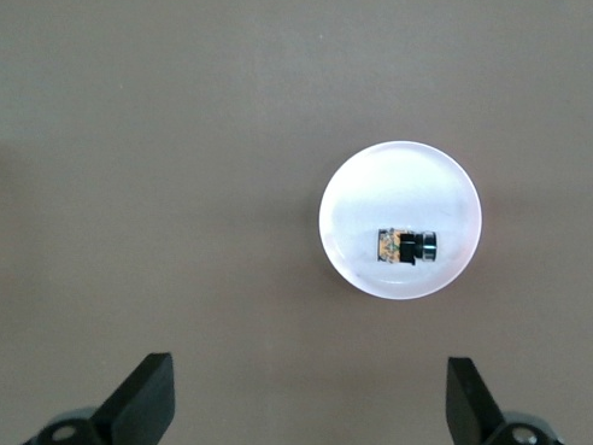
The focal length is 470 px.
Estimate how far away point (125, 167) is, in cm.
55.3
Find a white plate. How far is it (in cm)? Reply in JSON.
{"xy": [394, 185], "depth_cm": 54.1}
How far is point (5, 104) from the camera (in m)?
0.547
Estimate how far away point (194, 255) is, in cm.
56.7
